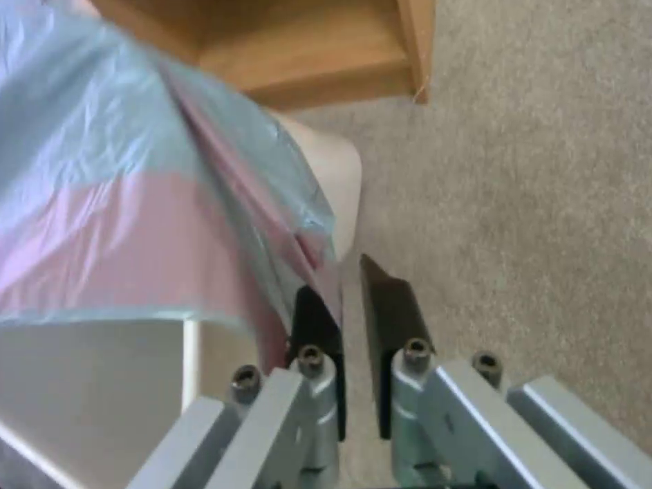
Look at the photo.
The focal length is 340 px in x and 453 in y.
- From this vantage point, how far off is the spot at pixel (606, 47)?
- It's about 39.4 cm away.
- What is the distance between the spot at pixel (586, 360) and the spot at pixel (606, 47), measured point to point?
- Somewhere around 27.9 cm.
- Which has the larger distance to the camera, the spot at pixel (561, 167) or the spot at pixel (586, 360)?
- It's the spot at pixel (561, 167).
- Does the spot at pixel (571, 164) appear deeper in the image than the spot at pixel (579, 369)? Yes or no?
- yes
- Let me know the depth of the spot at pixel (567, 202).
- That's 36.8 cm.
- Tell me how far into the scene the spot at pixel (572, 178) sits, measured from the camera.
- Its depth is about 37.2 cm.
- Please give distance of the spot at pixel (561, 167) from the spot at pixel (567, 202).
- Just about 3.4 cm.
